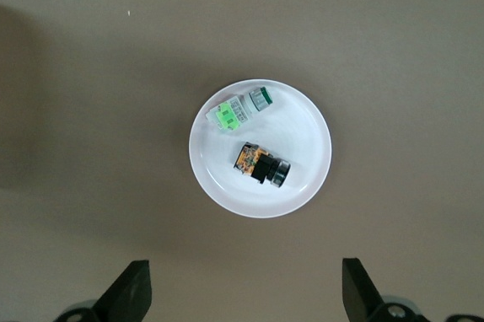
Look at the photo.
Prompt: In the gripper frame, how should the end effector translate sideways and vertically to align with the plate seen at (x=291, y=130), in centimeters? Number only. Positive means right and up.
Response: +4.4, +5.0

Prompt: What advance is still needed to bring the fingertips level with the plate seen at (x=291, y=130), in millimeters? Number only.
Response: 269

